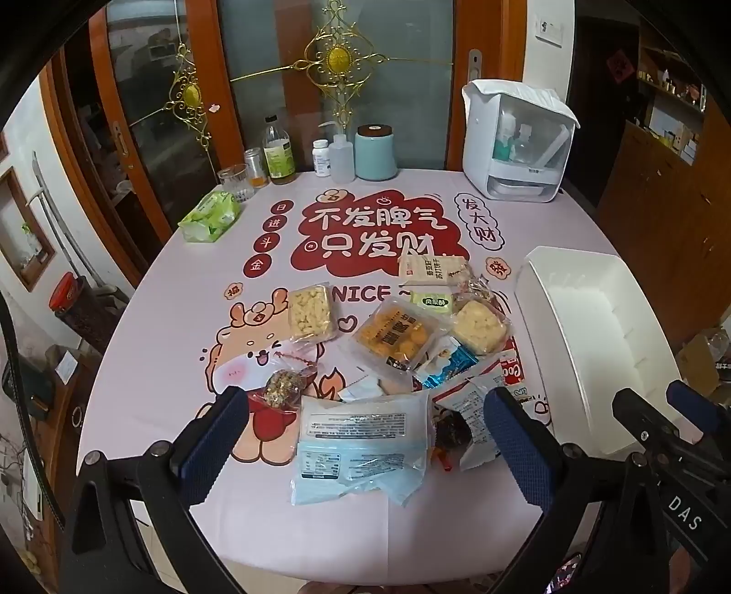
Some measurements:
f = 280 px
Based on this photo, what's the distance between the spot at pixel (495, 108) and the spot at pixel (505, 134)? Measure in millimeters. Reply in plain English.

The Euclidean distance from the spot at pixel (495, 108) to the spot at pixel (505, 134) measures 87 millimeters.

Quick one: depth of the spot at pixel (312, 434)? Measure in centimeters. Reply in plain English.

The distance between the lens and the spot at pixel (312, 434) is 27.7 centimeters.

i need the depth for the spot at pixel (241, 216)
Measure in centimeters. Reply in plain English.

In camera coordinates, the spot at pixel (241, 216) has a depth of 60.4 centimeters.

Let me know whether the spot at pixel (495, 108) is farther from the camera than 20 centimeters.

yep

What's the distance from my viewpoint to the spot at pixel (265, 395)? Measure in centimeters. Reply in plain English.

The camera is separated from the spot at pixel (265, 395) by 30.5 centimeters.

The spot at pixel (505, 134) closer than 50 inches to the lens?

yep

